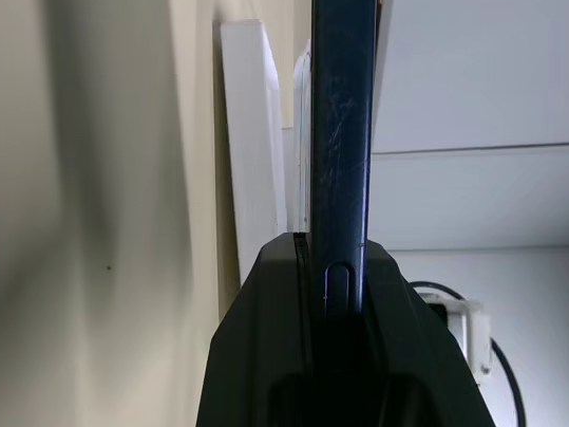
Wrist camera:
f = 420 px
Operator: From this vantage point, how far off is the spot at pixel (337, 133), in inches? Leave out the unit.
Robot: 2.5
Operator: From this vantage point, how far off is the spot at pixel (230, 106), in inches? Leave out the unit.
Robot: 7.7
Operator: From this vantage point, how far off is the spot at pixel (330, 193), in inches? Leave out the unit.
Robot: 2.6
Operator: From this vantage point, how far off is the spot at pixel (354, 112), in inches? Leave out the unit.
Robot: 2.5
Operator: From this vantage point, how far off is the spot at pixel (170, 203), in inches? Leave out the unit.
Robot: 5.5
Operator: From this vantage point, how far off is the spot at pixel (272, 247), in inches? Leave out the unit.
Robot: 3.4
